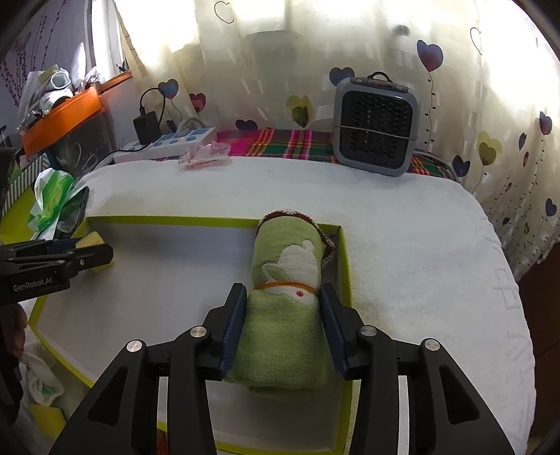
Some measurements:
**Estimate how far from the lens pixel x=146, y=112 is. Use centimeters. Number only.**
37.4

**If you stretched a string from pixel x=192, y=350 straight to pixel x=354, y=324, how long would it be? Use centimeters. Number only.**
6.2

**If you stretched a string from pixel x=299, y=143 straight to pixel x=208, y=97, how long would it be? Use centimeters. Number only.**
22.9

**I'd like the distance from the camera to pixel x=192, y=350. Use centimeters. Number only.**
6.3

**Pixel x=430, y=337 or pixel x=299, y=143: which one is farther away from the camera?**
pixel x=299, y=143

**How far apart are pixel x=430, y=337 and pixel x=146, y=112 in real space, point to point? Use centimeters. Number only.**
58.8

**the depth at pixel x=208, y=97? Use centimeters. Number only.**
39.5

